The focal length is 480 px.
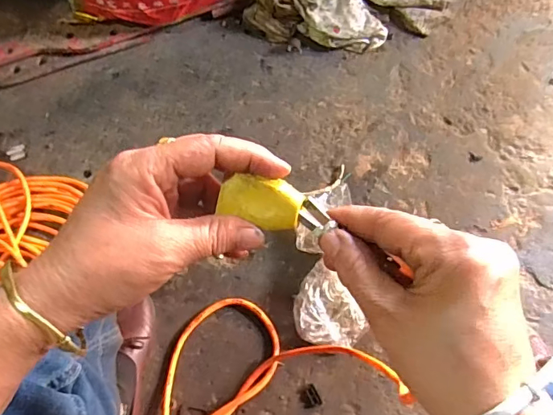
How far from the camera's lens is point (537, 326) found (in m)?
0.697

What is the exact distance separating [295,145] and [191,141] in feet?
2.006

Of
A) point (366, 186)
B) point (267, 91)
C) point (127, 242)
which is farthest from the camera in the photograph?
point (267, 91)

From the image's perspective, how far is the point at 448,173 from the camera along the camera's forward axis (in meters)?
0.807

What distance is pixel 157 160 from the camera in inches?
9.05

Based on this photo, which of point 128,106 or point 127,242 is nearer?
point 127,242

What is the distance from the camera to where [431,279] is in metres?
0.203

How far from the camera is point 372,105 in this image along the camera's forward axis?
2.825 ft

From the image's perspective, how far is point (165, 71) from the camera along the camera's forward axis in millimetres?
900

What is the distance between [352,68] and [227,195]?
2.291ft

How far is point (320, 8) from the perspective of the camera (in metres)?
0.878

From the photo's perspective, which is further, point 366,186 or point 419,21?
point 419,21

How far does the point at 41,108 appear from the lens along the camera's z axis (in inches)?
34.77

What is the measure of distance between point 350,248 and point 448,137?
66.5cm

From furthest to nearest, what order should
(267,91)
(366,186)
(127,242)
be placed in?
(267,91) → (366,186) → (127,242)

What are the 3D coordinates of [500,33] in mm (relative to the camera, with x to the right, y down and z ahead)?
(427, -332, 909)

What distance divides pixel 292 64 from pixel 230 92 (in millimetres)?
129

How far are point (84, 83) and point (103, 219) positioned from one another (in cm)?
77.9

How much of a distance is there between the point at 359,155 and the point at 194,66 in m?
0.357

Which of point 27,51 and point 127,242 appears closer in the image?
point 127,242

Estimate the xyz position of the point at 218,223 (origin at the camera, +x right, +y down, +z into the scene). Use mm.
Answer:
(-31, 8, 250)

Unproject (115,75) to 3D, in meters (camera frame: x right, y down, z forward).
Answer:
(-0.307, -0.252, 0.908)

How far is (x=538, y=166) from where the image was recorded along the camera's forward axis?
80.2 cm
